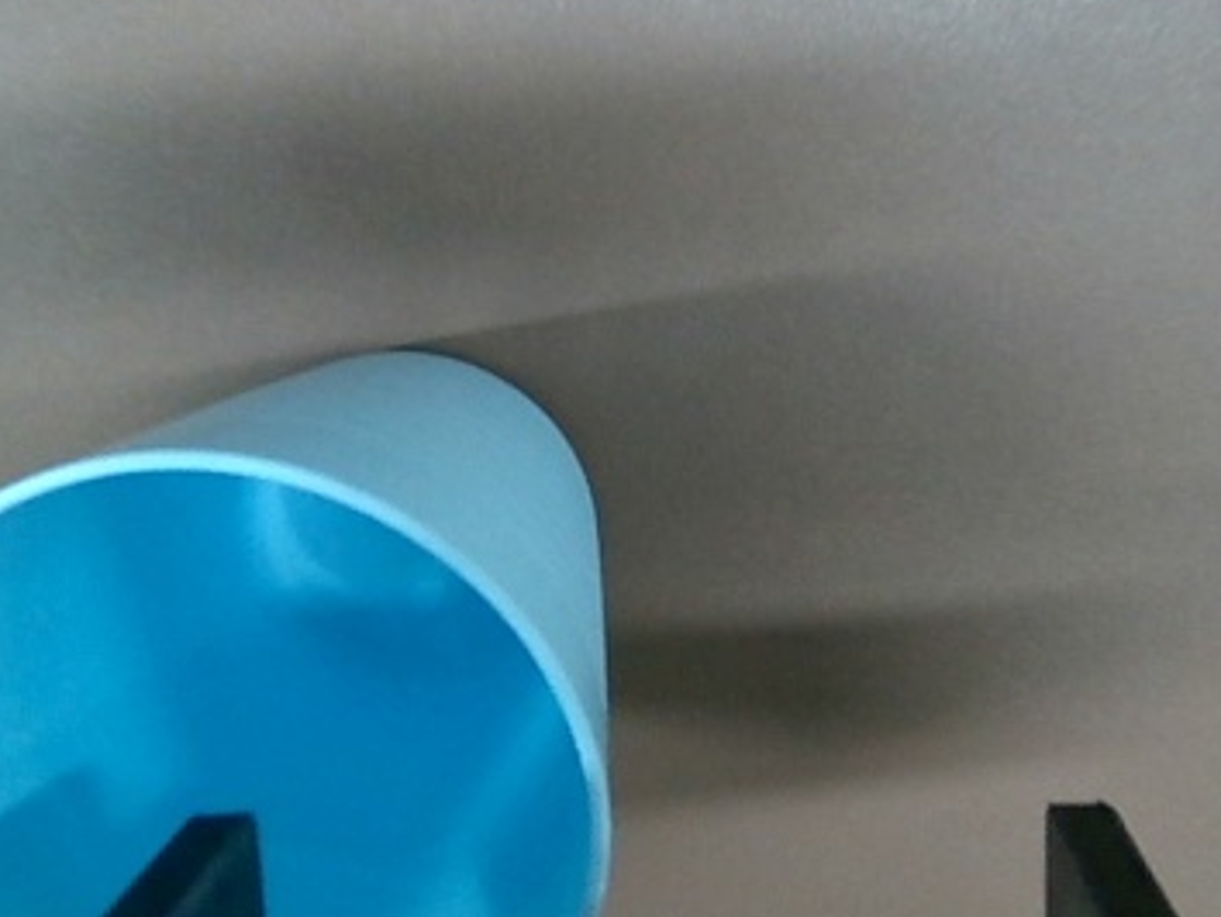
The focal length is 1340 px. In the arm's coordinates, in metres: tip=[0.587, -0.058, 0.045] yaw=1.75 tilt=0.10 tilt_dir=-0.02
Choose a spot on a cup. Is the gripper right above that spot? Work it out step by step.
Cup: pixel (305, 608)
Where the gripper would land: (681, 654)
Error right in the picture ≈ -0.058 m
Error up in the picture ≈ 0.009 m
Picture right, in the arm's axes = (cos(yaw), sin(yaw)) = (cos(1.75), sin(1.75)) = (-0.178, 0.984)
Picture up, in the arm's axes = (-sin(yaw), cos(yaw)) = (-0.984, -0.178)
Move = error right · picture right + error up · picture up = -0.058 · (-0.178, 0.984) + 0.009 · (-0.984, -0.178) = (0.001, -0.059) m
Target = tip + move = (0.587, -0.058) + (0.001, -0.059) = (0.588, -0.117) m
Length of the move = √(0.001² + (-0.059)²) = 0.059 m
Lined up (within 0.02 m)? 0.059 ≥ 0.02, so no
